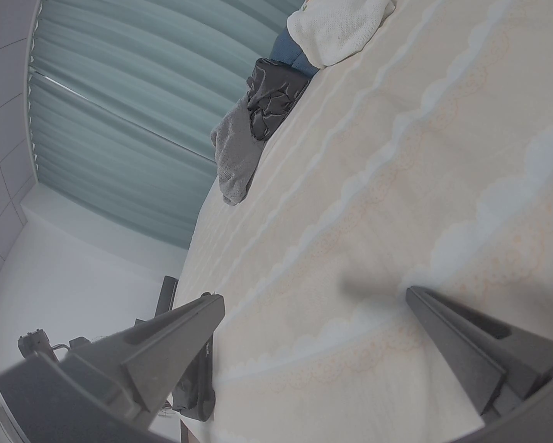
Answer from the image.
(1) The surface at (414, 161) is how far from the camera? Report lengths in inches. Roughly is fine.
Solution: 4 inches
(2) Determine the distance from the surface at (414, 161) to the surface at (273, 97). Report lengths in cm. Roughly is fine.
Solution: 35 centimeters
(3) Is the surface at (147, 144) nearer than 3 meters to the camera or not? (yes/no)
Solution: yes
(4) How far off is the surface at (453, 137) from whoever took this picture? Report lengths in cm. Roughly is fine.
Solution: 7 centimeters
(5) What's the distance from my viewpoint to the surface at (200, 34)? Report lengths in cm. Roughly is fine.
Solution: 102 centimeters
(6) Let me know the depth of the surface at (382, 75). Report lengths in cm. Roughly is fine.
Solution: 14 centimeters
